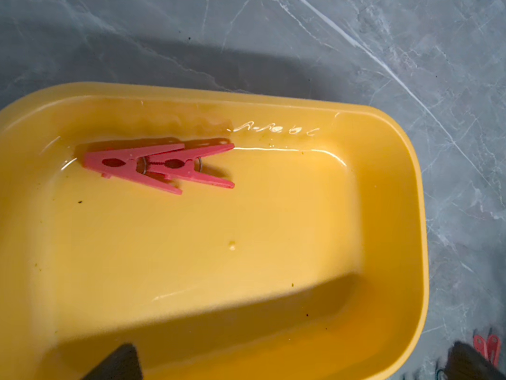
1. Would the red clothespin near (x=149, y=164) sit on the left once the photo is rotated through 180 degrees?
no
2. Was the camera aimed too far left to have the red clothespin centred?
no
